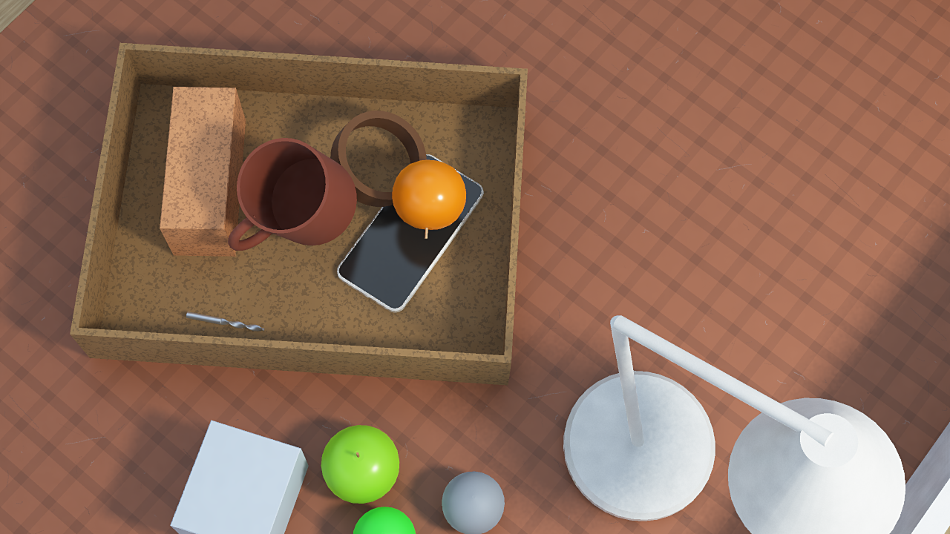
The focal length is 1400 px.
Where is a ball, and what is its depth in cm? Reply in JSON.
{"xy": [473, 503], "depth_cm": 124.1}
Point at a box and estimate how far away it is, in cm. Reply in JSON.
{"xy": [202, 170], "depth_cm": 132.7}
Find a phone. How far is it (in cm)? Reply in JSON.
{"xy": [400, 253], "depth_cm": 137.0}
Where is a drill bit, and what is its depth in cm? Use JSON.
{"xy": [222, 321], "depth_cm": 134.6}
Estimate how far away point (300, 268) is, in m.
1.371
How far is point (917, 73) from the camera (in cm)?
146.1
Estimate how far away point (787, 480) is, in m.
1.006
